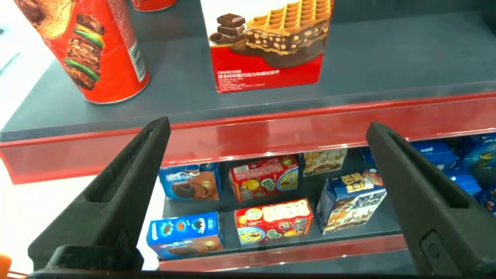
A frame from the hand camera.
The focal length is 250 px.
Give me the range from the camera to the wafer box at (267, 34). Give it in cm. Roughly is fine. Answer: 19 cm.
If I drew a straight line from the wafer box at (267, 34) to the red chip can at (83, 27), how long would it be in cm? Roughly is fine. Answer: 13 cm.
how big is the orange box at (269, 222) lengthwise
Give it in cm. Roughly is fine. Answer: 14 cm.
